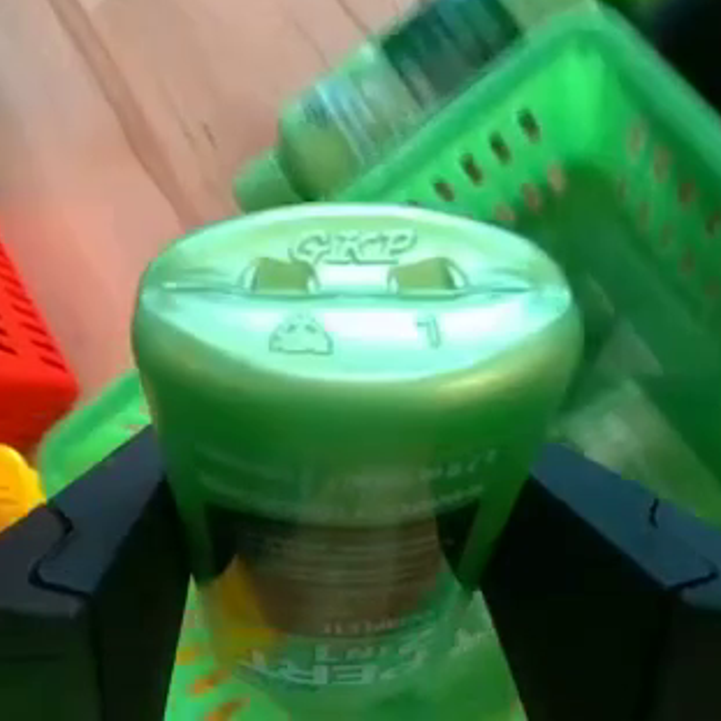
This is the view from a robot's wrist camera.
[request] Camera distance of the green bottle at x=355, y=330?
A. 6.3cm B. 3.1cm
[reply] A
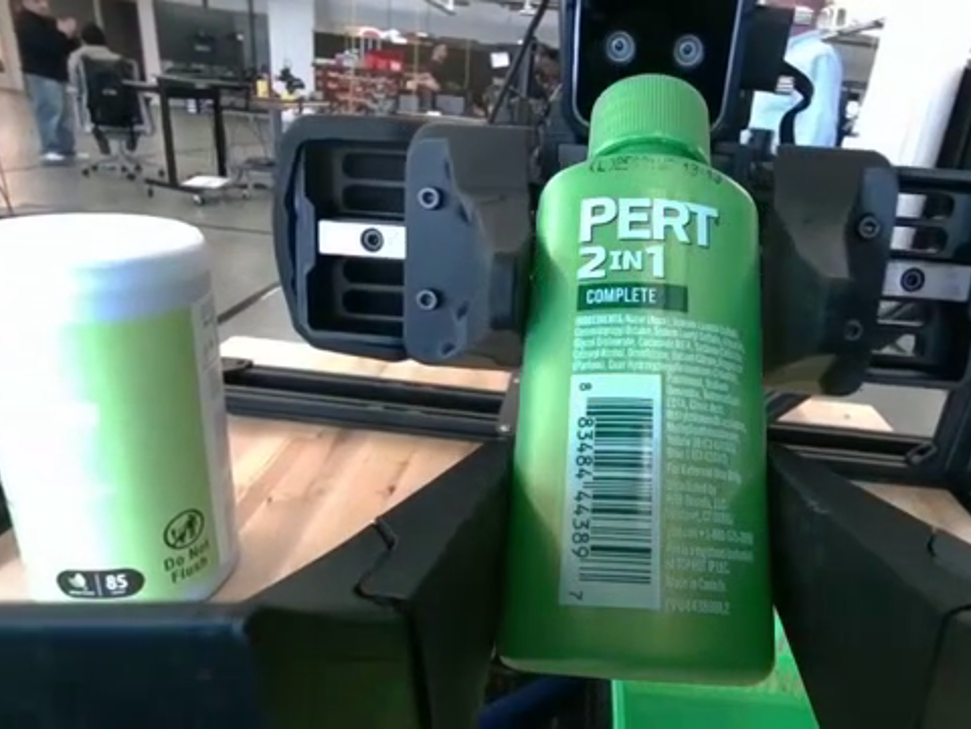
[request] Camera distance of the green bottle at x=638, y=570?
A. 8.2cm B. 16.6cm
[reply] A
